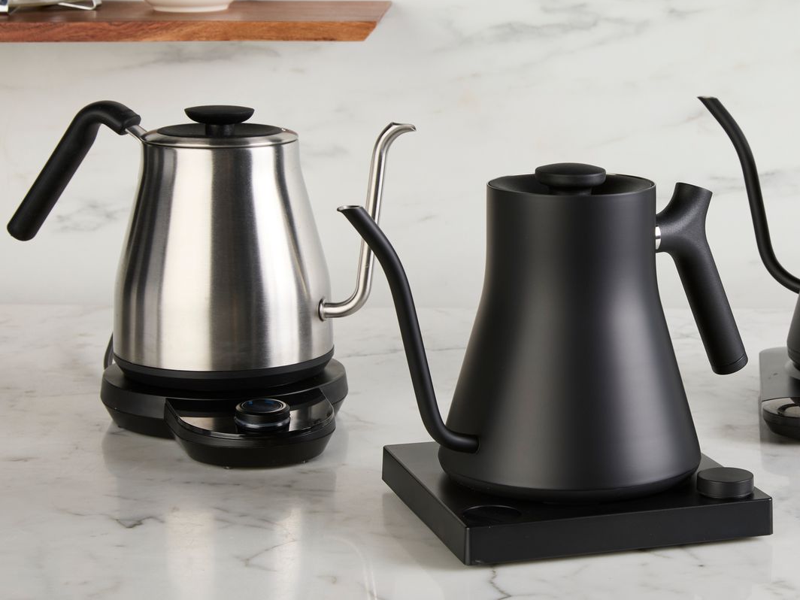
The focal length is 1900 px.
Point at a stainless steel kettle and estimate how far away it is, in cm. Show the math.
Position in the image: (214, 247)
Opposite edges: (86, 109), (319, 365)
Span in pixels = √((319 − 86)² + (365 − 109)²) = 346 px
Actual span ≈ 26.2 cm
Depth = focal length × actual span / span in pixels = 1900 × 26.2 / 346 = 143.9 cm
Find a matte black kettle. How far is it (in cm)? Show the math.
Position in the image: (574, 340)
Opposite edges: (537, 498), (608, 177)
Span in pixels = √((608 − 537)² + (498 − 177)²) = 329 px
Actual span ≈ 21.0 cm
Depth = focal length × actual span / span in pixels = 1900 × 21.0 / 329 = 121.3 cm
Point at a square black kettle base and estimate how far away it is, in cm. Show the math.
Position in the image: (563, 522)
Opposite edges: (401, 498), (769, 529)
Span in pixels = √((769 − 401)² + (529 − 498)²) = 369 px
Actual span ≈ 23.7 cm
Depth = focal length × actual span / span in pixels = 1900 × 23.7 / 369 = 122.0 cm
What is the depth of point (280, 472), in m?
1.375
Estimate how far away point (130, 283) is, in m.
1.439
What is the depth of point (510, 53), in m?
1.861
